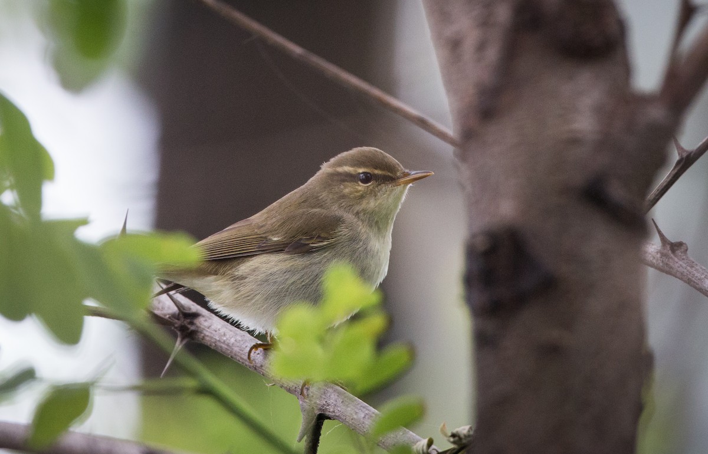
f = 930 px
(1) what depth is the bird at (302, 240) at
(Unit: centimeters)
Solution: approx. 34.7 cm
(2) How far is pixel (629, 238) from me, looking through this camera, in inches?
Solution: approx. 6.1 in
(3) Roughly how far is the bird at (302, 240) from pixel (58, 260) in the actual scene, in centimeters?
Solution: approx. 19.2 cm
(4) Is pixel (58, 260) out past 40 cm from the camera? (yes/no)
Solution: no
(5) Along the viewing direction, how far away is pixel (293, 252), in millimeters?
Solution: approx. 344 mm
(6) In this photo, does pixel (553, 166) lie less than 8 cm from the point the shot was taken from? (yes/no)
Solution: no
